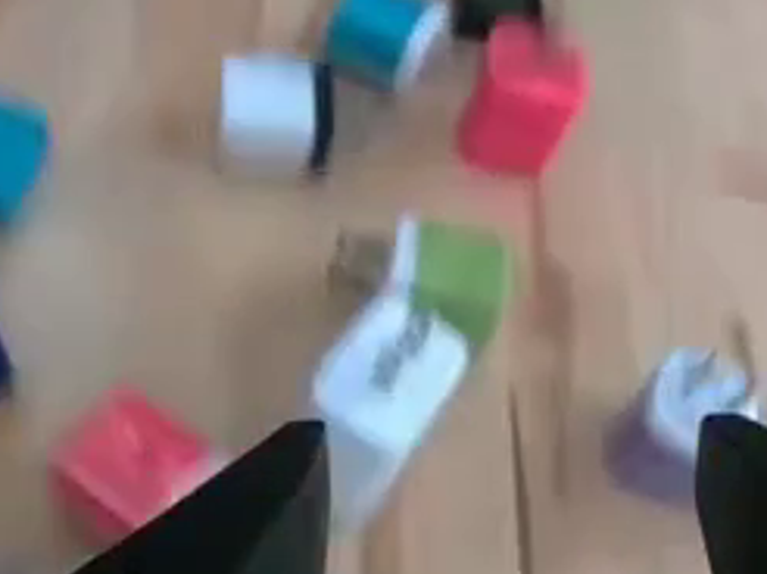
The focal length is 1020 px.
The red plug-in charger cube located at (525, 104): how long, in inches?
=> 1.9
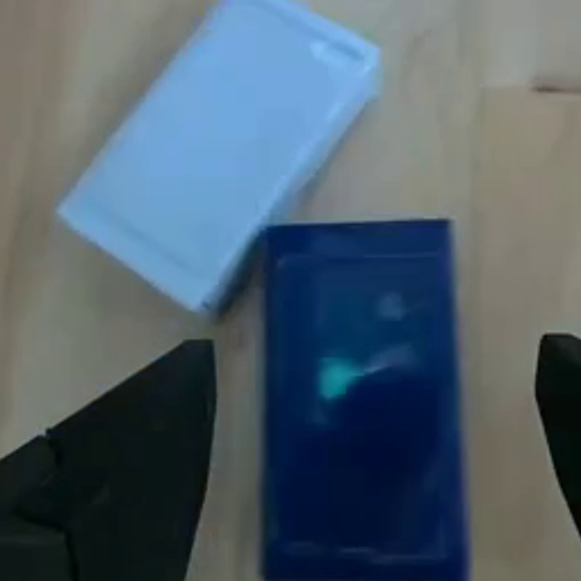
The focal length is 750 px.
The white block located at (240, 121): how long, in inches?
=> 2.4
